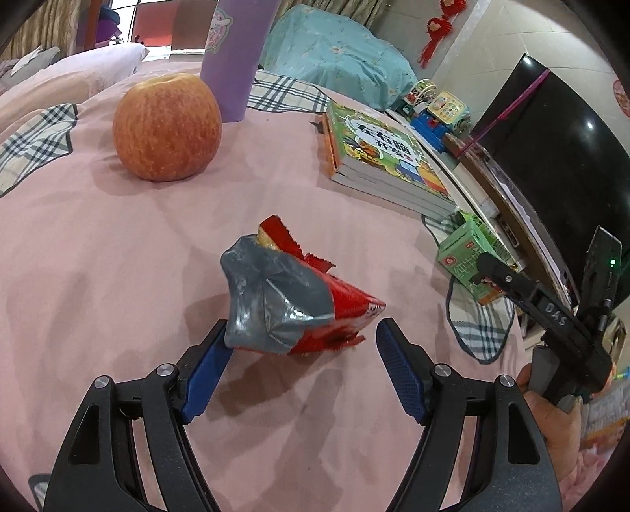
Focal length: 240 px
Along the camera's viewing axis, the crumpled red snack wrapper at (291, 303) is 0.08 m out.
The distance from the camera to the purple bottle at (232, 59) is 0.17 m.
In this photo, of pixel (429, 125) and the apple at (167, 126), the one closer to the camera is the apple at (167, 126).
Between the purple bottle at (232, 59) and the crumpled red snack wrapper at (291, 303), the distance is 0.24 m.
Of pixel (162, 382) and the pink tablecloth at (99, 276), the camera is farther from the pink tablecloth at (99, 276).
Pixel (246, 365) sits 0.11 m from the camera.
